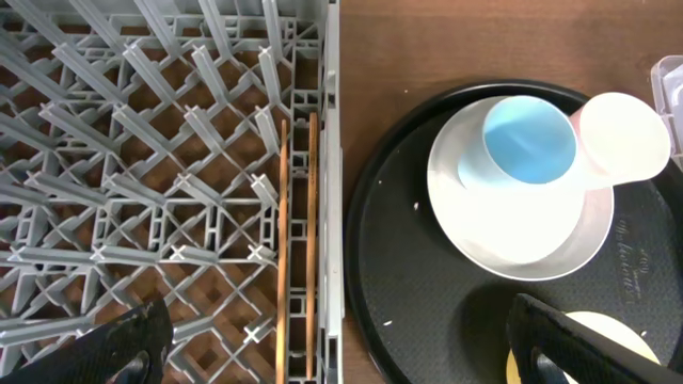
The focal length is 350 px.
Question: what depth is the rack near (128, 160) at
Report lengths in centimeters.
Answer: 33.9 centimeters

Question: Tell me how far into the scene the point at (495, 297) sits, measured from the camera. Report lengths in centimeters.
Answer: 32.9 centimeters

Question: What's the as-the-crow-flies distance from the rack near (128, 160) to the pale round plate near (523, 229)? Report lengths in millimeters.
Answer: 397 millimeters

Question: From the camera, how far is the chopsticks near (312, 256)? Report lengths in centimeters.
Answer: 31.1 centimeters

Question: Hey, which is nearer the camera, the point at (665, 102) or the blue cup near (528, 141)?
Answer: the blue cup near (528, 141)

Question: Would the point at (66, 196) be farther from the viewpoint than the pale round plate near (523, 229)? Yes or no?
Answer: no

